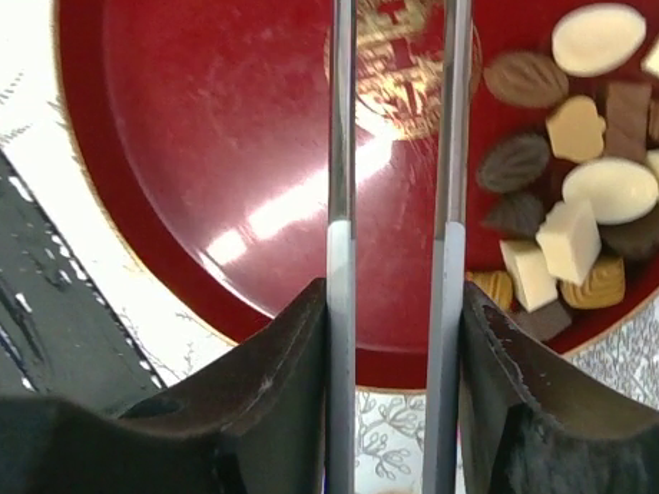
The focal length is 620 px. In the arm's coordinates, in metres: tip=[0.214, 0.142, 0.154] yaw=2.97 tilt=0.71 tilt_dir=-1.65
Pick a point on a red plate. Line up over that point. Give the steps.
Red plate: at (201, 80)
Spot straight below the gripper: (421, 202)
Offset right in the picture: about -0.103 m
Offset up in the picture: about 0.056 m
Picture right, in the arm's axes = (cos(yaw), sin(yaw)) = (cos(2.97), sin(2.97)) = (-0.985, 0.171)
Picture up, in the arm's axes = (-sin(yaw), cos(yaw)) = (-0.171, -0.985)
Move = offset right * picture right + offset up * picture up = -0.103 * (-0.985, 0.171) + 0.056 * (-0.171, -0.985) = (0.092, -0.073) m
New position = tip + move = (0.214, 0.142) + (0.092, -0.073) = (0.306, 0.069) m
Distance to move = sqrt(0.092^2 + (-0.073)^2) = 0.117 m
Lined up before the move (within 0.02 m)? 0.117 >= 0.02, so no
